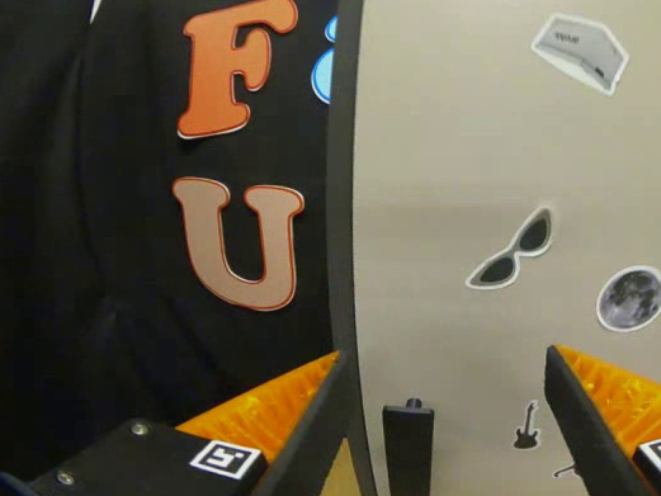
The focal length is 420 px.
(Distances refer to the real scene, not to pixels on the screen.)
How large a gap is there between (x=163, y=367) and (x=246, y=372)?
0.865 feet

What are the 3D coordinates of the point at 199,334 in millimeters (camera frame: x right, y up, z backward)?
(-299, -223, -883)

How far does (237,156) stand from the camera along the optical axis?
709 millimetres

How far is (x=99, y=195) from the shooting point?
85.7 centimetres

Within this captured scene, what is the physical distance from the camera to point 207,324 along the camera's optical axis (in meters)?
0.86

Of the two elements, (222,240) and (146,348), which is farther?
(146,348)

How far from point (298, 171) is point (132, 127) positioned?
0.41 meters

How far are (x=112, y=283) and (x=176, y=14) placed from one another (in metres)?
0.69

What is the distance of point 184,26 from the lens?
0.68 metres

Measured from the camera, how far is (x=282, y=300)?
0.77 meters

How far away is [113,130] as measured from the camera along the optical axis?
797 millimetres

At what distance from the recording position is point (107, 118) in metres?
0.80

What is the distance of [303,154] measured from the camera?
66.4 cm

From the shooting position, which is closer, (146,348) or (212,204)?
(212,204)

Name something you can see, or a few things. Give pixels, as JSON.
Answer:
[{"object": "white box sticker", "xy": [581, 51]}]

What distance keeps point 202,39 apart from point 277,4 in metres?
0.17

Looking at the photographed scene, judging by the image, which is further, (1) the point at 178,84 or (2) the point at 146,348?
(2) the point at 146,348

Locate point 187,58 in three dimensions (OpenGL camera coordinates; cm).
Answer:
(-30.1, 38.6, -69.1)
